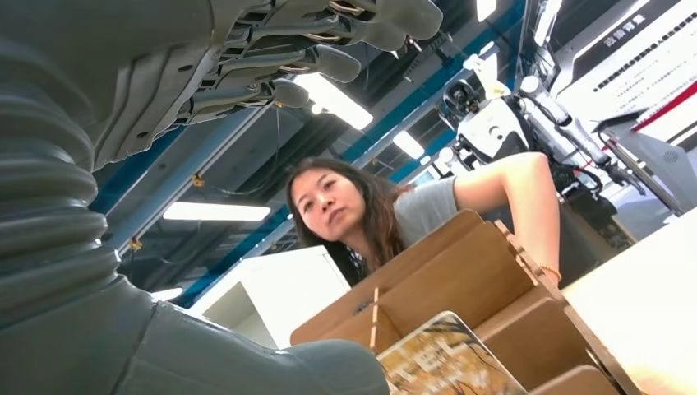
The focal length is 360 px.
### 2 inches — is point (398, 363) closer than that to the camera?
no

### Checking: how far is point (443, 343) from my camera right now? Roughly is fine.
4 inches

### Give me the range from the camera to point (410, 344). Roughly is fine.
4 inches

